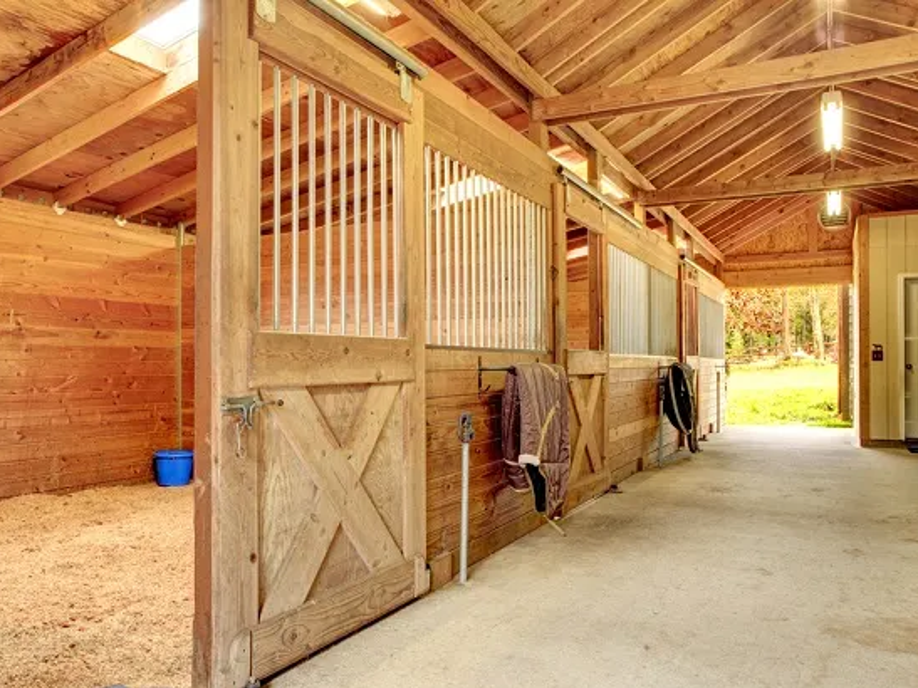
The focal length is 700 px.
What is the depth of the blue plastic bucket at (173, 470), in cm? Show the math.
Edge pixels: (153, 467), (193, 467)
Real size ≈ 31.7 cm
Size in the image = 193 - 153 = 40 px
Distance = focal length × real size / size in the image = 700 × 31.7 / 40 = 554.8 cm
